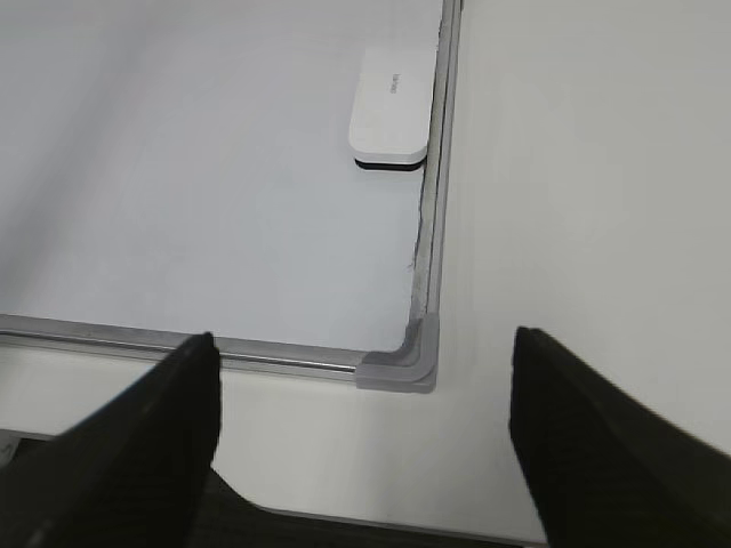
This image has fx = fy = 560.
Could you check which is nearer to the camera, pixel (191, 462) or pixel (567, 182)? The closer one is pixel (191, 462).
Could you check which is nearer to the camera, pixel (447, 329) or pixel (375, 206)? The closer one is pixel (447, 329).
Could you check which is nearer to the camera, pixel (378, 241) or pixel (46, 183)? The closer one is pixel (378, 241).
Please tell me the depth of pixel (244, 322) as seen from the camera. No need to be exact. Roughly 36 cm.
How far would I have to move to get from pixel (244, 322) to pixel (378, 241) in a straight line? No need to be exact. The distance is about 11 cm.
